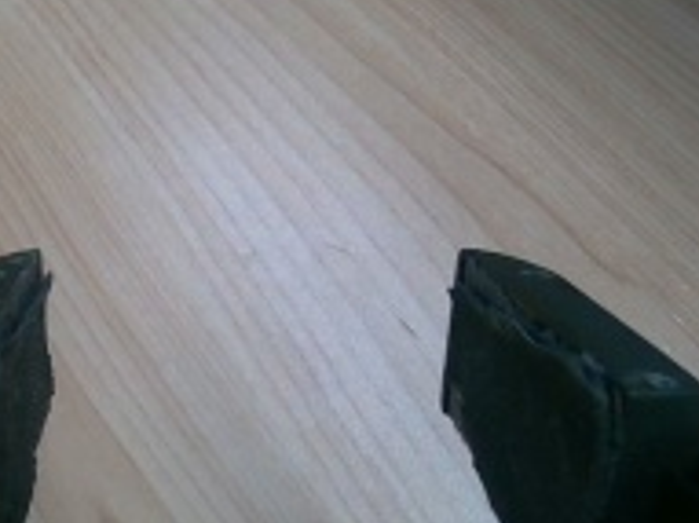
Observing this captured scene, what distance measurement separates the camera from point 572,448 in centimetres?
8.0

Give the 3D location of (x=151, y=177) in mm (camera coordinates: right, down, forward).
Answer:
(-52, -22, 203)

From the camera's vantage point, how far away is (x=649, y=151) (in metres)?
0.215

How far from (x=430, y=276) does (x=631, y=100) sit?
0.073 metres

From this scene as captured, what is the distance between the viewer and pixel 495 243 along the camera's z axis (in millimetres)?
201

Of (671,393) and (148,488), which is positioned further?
(148,488)

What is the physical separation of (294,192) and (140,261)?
43 mm

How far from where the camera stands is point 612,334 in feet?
0.276

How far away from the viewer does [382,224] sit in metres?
0.201

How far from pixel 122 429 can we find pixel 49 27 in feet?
0.406

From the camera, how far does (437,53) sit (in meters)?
0.225

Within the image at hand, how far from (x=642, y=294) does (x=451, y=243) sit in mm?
43

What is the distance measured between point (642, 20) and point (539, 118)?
0.144ft

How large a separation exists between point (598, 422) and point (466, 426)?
0.026m

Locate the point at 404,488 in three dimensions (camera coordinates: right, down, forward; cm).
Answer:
(1.1, 4.8, 17.4)

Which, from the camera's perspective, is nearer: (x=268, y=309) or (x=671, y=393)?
(x=671, y=393)

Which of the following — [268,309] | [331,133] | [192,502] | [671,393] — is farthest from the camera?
[331,133]

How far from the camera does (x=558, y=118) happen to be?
0.218 m

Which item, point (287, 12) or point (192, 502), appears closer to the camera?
point (192, 502)

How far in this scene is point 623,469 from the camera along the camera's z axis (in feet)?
0.248

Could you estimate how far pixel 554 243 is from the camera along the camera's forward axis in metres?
0.202

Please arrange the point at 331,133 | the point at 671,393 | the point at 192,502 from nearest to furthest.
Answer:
the point at 671,393, the point at 192,502, the point at 331,133

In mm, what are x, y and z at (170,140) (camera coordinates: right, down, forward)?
(-48, -32, 208)
